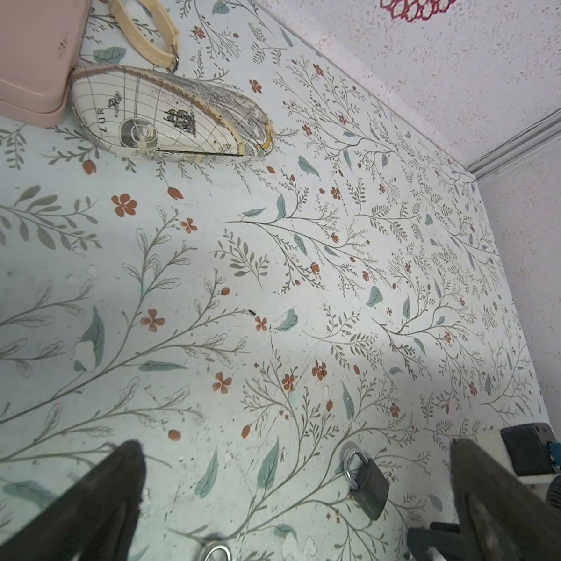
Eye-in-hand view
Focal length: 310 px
**Which side would I find the padlock at (x=368, y=487) on relative to my fingers, left or right?**
right

**how far do the fingers have to go forward to get to the padlock at (x=368, y=487)
(in inches) A rough figure will do. Digits only.**
4

